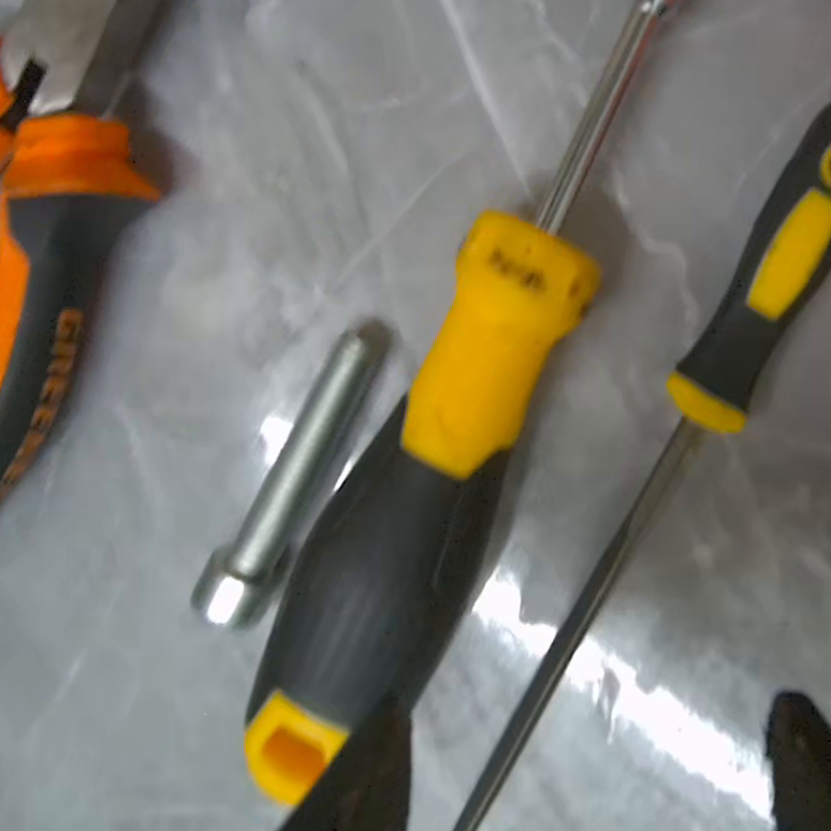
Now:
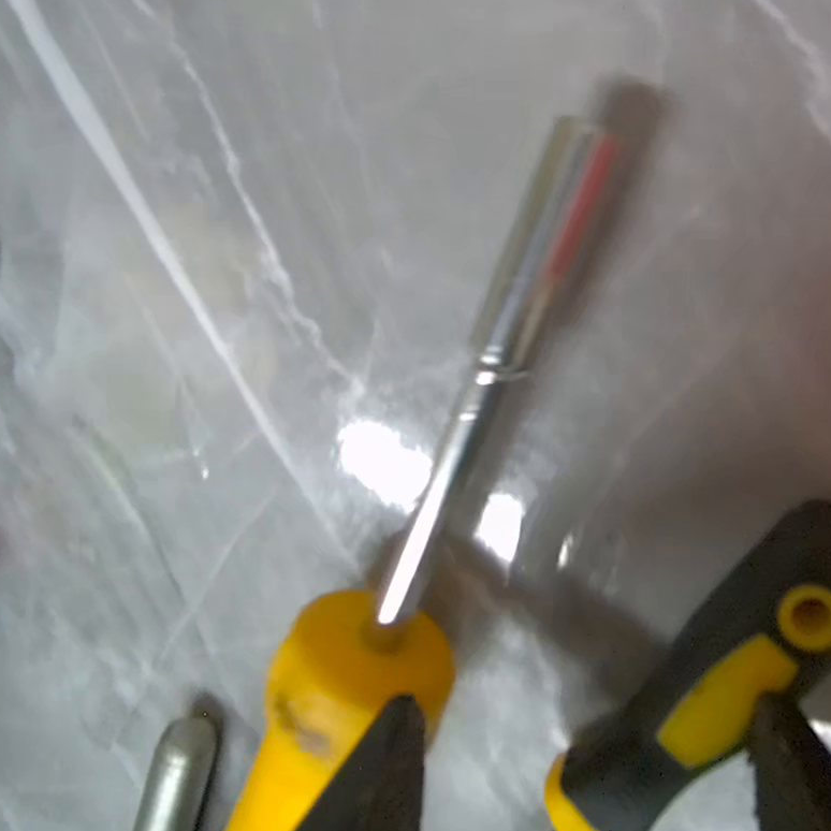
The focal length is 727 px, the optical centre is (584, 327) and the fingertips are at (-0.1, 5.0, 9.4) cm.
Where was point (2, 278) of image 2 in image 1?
out of view
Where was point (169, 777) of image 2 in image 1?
[346, 360]
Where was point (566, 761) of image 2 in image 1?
[686, 356]
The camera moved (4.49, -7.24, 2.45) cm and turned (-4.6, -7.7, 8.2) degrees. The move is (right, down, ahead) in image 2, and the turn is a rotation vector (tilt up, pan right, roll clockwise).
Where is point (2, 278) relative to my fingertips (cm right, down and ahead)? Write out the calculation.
Match in image 1: out of view, so can't triangulate
Depth ≈ 13.0 cm
Right of the camera = (x - centre x) × depth / focal length = (2 - 584) × 13.0 / 727 = -10.4 cm
Down from the camera = (y - centre y) × depth / focal length = (278 - 327) × 13.0 / 727 = -0.9 cm
Offset = (right, down, depth) - fingertips = (-10.4, -0.9, 13.0) - (-0.1, 5.0, 9.4) = (-10.3, -5.9, 3.6) cm
Is that point where the fingertips would close? no
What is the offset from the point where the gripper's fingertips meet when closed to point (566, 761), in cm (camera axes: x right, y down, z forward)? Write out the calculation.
Match in image 1: (686, 356)
Lens distortion: small
Without the rotation = (686, 356) rotated by (4.6, 7.7, -8.2) degrees = (787, 275)
Parallax in y = 275 - 761 = -486 px
Pixels from centre = 275 - 327 = -52 px
Depth = (focal length × move down - pixels from centre × move ahead) / parallax = (727 × (-7.24) - (-52) × 2.45) / (-486) = (-5263.48 - (-127.4)) / (-486) = -5136.08 / (-486) = 10.6 cm
Right of the camera ≈ -0.3 cm
Down from the camera ≈ 5.9 cm
Offset = (right, down, depth) - fingertips = (-0.3, 5.9, 10.6) - (-0.1, 5.0, 9.4) = (-0.2, 0.9, 1.2) cm
Is that point where the fingertips would close? maybe
